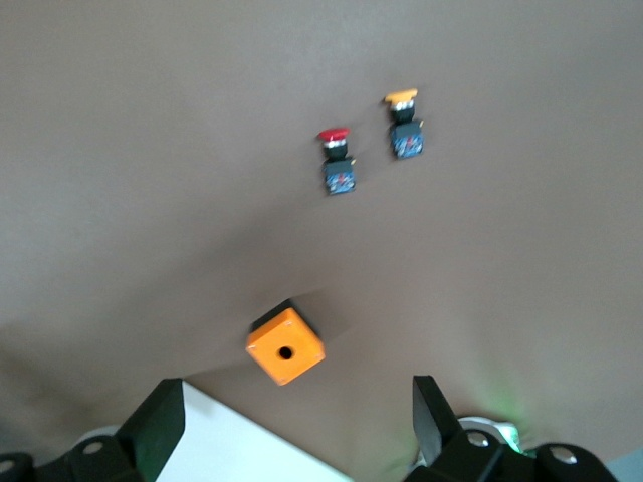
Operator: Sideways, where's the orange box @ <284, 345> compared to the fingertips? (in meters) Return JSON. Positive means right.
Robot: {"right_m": -0.04}
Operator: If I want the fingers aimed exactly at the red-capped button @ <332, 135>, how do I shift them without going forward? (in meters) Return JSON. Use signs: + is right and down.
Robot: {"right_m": 0.02, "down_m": -0.15}
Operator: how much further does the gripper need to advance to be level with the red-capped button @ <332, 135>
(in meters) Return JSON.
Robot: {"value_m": 0.33}
